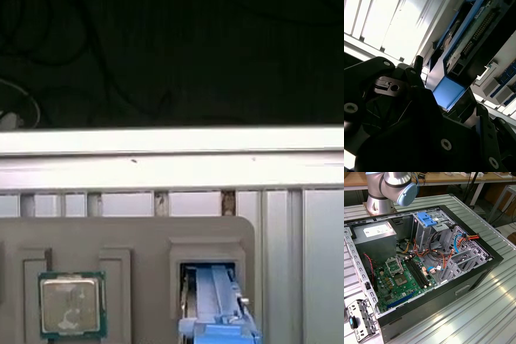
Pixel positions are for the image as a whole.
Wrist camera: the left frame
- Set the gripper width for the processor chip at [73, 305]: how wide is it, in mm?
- The real-world width of the processor chip at [73, 305] is close to 37 mm.
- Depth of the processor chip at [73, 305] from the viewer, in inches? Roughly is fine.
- The depth of the processor chip at [73, 305] is 10 in.
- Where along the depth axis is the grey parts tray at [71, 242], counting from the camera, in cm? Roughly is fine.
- From the viewpoint of this photo, the grey parts tray at [71, 242] is 27 cm away.
